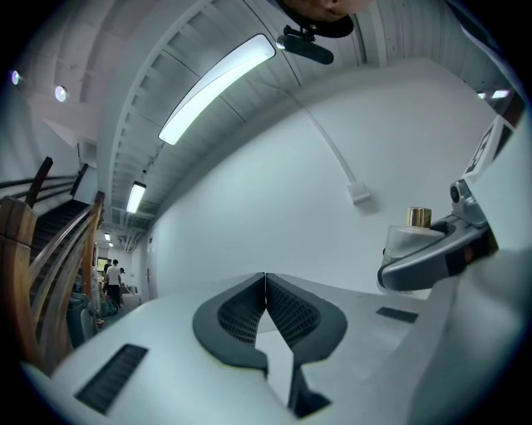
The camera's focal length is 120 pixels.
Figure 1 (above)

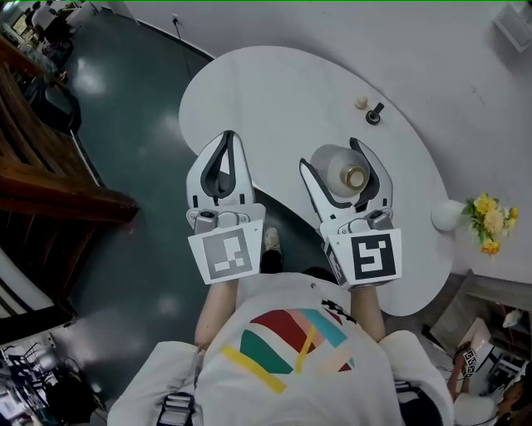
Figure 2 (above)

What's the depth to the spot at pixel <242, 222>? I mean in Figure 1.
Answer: 35.5 inches.
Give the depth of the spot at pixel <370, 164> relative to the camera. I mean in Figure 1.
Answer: 21.0 inches.
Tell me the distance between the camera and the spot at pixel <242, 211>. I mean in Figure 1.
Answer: 36.7 inches.
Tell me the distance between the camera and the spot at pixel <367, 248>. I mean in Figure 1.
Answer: 18.5 inches.
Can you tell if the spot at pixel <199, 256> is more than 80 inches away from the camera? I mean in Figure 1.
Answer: Nope.
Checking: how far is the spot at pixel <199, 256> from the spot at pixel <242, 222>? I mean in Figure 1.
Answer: 24.8 inches.
